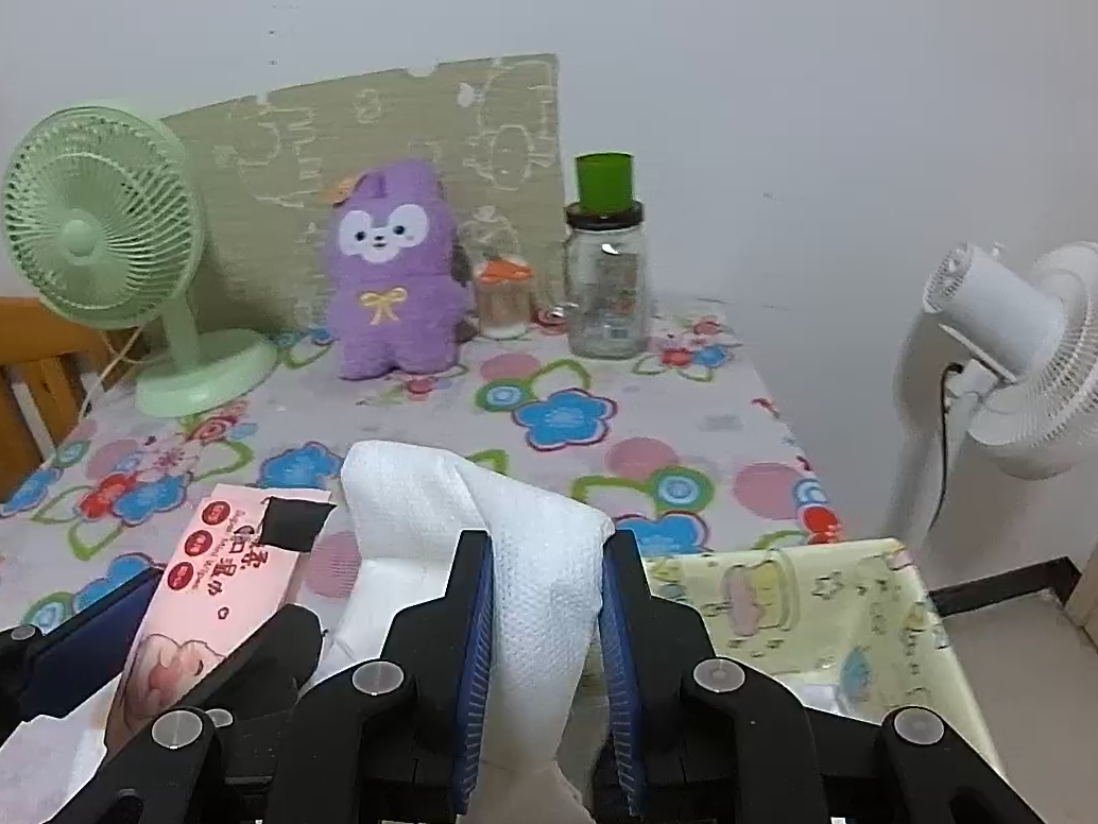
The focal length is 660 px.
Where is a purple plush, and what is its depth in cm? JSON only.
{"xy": [398, 308], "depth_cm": 60.7}
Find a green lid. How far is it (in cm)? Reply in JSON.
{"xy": [604, 174], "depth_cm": 55.1}
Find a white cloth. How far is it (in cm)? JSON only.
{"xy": [416, 500], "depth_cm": 13.6}
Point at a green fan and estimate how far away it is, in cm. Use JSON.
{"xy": [103, 222], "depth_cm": 45.5}
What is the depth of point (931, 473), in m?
0.890
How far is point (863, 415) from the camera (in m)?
0.836
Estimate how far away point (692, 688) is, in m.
0.076
